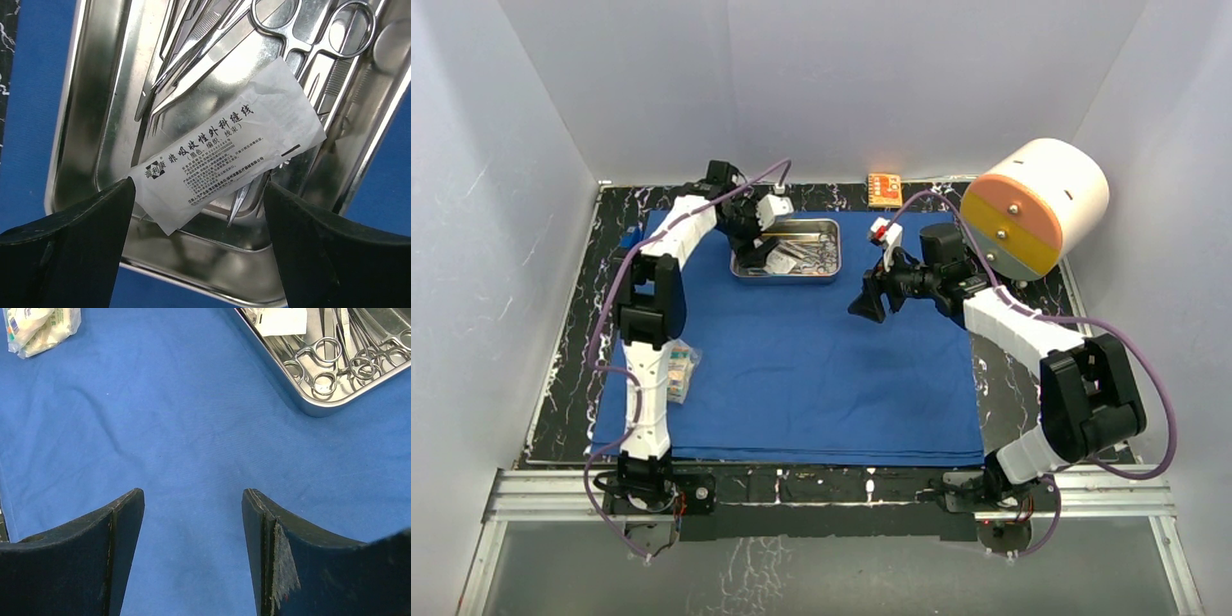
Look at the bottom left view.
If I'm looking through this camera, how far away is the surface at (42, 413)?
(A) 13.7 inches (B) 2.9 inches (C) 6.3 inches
A

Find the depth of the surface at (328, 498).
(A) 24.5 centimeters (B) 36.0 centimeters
A

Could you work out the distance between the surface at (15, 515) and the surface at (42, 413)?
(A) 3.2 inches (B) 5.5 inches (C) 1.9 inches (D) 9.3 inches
B

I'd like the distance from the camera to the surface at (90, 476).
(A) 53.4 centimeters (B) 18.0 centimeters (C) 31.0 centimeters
C

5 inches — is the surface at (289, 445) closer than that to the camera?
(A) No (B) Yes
A

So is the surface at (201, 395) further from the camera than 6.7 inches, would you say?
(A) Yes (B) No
A

